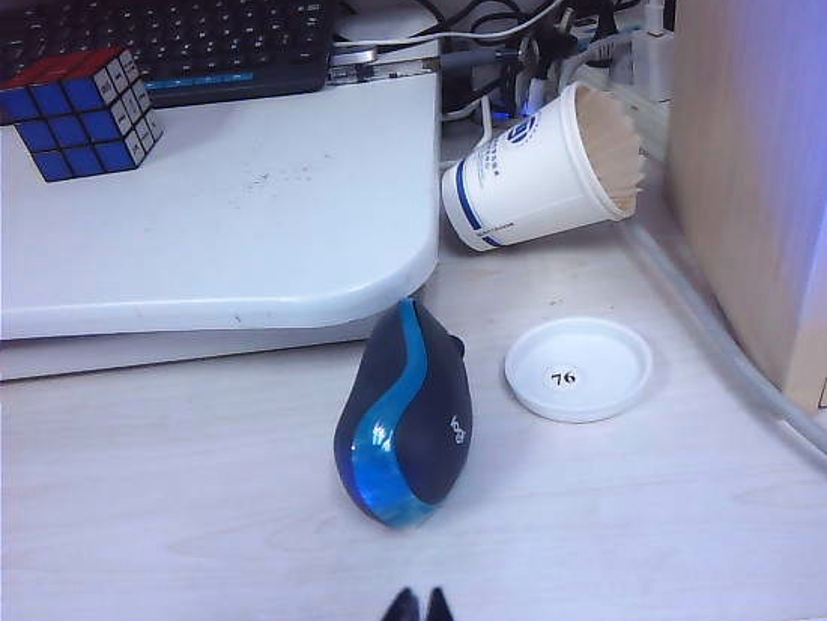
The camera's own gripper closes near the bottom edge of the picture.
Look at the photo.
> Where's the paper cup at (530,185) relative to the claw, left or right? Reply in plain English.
From what I can see, right.
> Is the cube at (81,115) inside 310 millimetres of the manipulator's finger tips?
No
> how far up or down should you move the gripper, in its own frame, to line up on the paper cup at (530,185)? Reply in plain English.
Go 41 millimetres down.
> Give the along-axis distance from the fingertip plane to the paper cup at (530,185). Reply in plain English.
Looks like 280 millimetres.
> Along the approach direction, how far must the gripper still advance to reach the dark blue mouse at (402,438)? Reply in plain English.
118 millimetres ahead.
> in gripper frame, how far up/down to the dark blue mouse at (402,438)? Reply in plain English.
Move 74 millimetres down.
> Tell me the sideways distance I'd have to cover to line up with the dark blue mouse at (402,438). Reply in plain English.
Should be 24 millimetres left.
